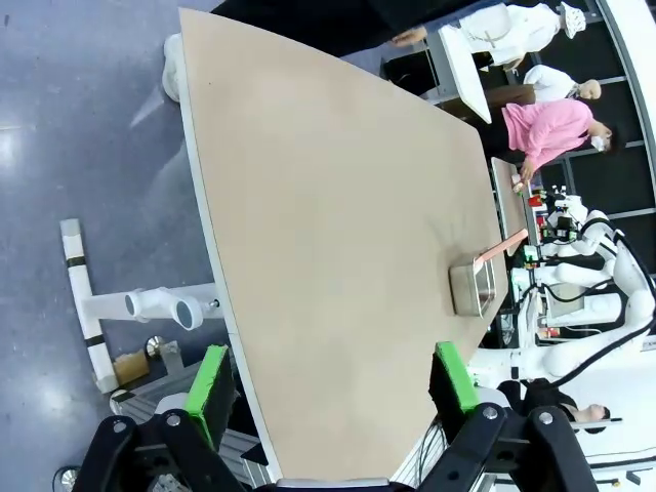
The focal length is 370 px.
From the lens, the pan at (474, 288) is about 68 centimetres away.
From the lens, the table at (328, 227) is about 41 centimetres away.
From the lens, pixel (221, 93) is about 31 centimetres away.
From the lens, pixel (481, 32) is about 148 centimetres away.
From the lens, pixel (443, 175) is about 78 centimetres away.
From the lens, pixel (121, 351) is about 97 centimetres away.
